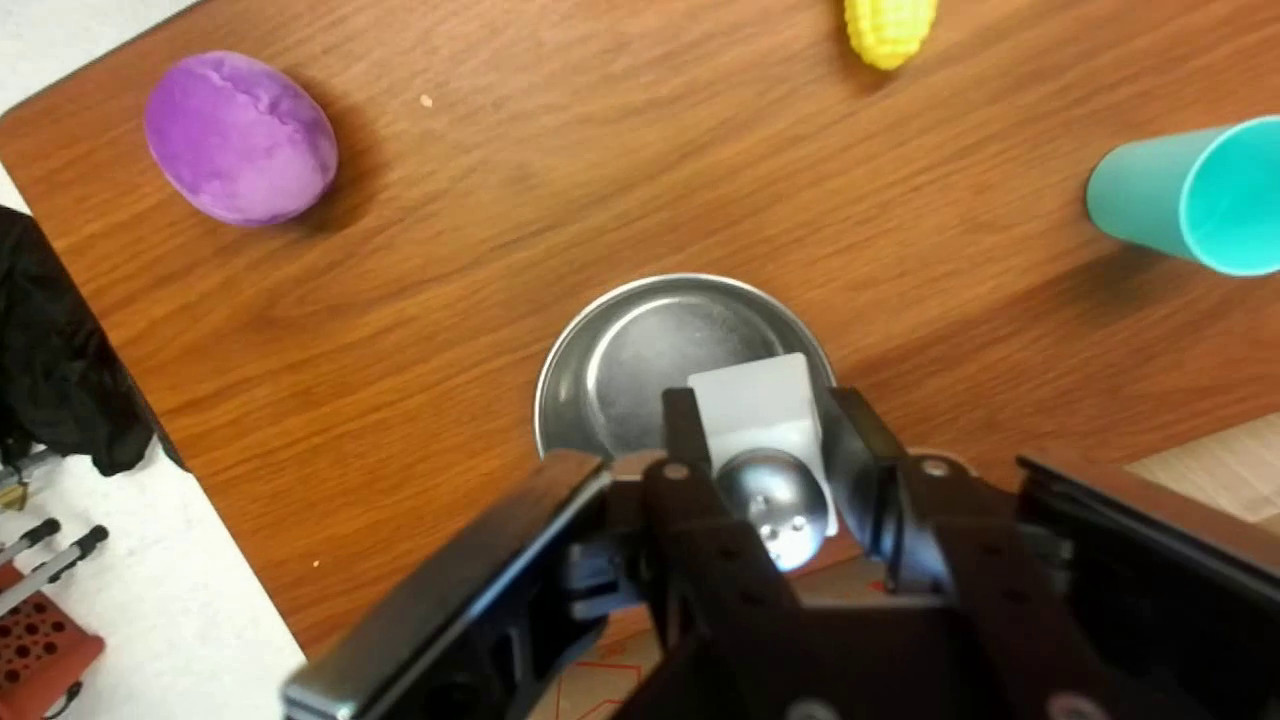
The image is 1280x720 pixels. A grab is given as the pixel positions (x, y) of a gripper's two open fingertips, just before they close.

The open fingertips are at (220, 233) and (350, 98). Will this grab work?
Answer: Yes

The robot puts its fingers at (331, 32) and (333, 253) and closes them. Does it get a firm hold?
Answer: No

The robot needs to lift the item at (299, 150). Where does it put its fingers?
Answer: [[249, 28], [268, 250]]

